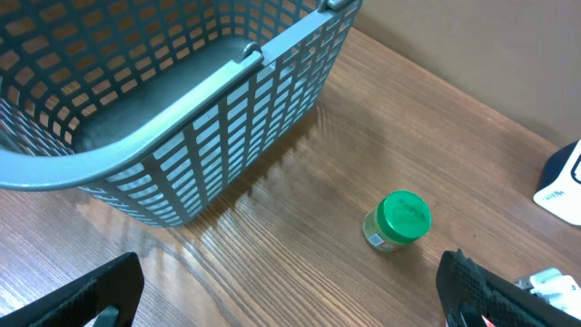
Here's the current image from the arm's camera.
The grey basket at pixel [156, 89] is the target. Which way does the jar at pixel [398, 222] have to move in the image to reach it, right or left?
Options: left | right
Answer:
left
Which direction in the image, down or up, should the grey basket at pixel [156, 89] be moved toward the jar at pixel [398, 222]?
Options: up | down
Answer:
down
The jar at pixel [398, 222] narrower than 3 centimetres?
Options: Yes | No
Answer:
No
